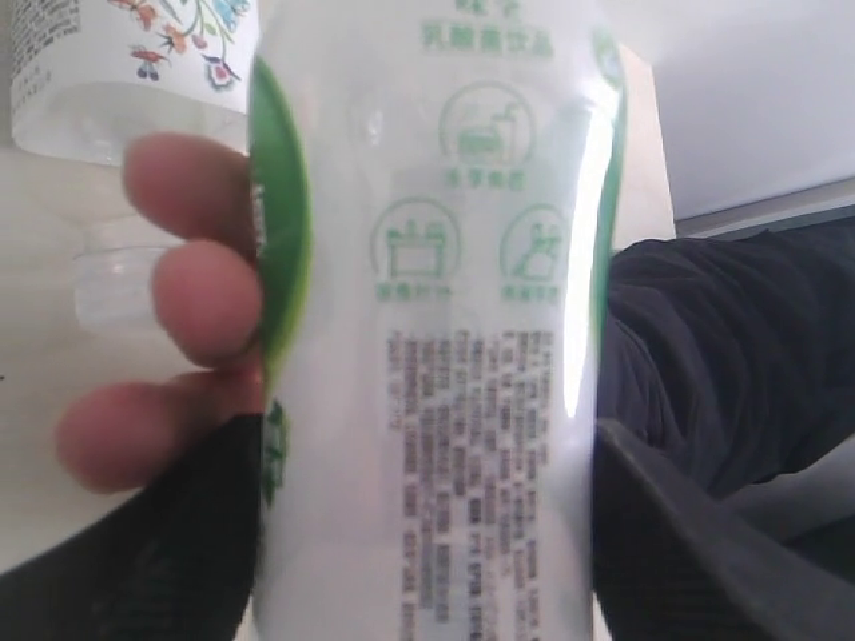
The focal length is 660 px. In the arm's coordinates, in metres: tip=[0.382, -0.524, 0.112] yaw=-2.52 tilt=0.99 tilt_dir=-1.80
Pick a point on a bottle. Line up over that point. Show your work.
Bottle: at (437, 139)
Spot straight below the gripper: (113, 455)
Error right in the image ≈ -0.035 m (as if seen from straight overhead; perspective puts the point's pixel right of the landing spot)
Error up in the image ≈ 0.042 m
Image right, in the arm's axes = (cos(yaw), sin(yaw)) = (cos(-2.52), sin(-2.52)) = (-0.813, -0.582)
Image up, in the arm's axes = (-sin(yaw), cos(yaw)) = (0.582, -0.813)
Move = error right × image right + error up × image up = -0.035 × (-0.813, -0.582) + 0.042 × (0.582, -0.813) = (0.053, -0.014) m
Goal = tip + move = (0.382, -0.524) + (0.053, -0.014) = (0.435, -0.538) m
Distance to move = √(0.053² + (-0.014)²) = 0.055 m
Lined up before the move (within 0.02 m)? 0.055 ≥ 0.02, so no
